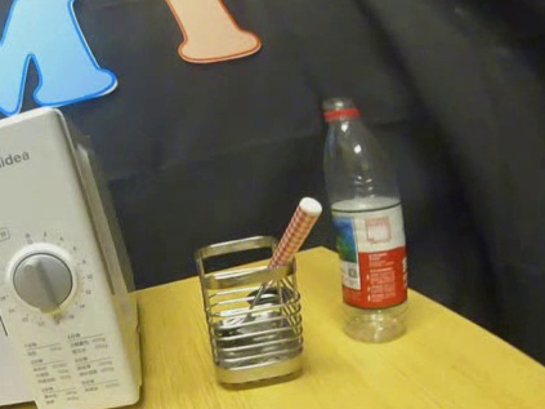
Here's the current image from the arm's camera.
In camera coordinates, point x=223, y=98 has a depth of 71.3 centimeters.
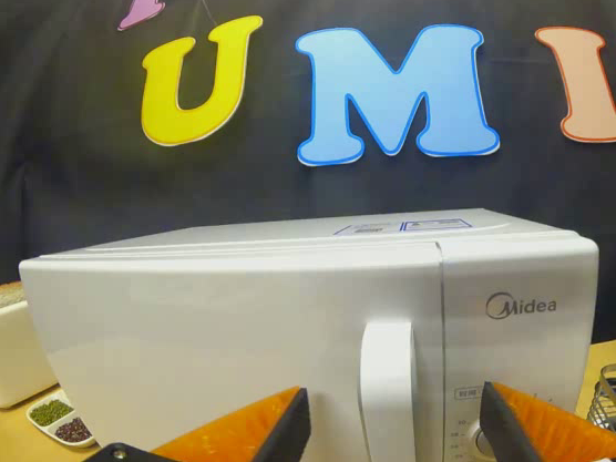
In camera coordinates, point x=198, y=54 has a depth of 68.8 centimeters.
